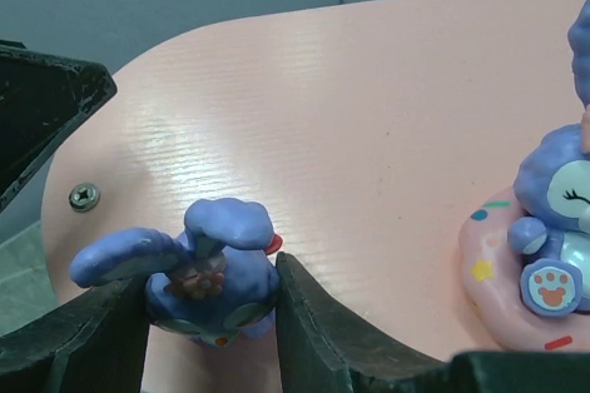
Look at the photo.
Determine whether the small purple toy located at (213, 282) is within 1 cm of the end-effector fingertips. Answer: no
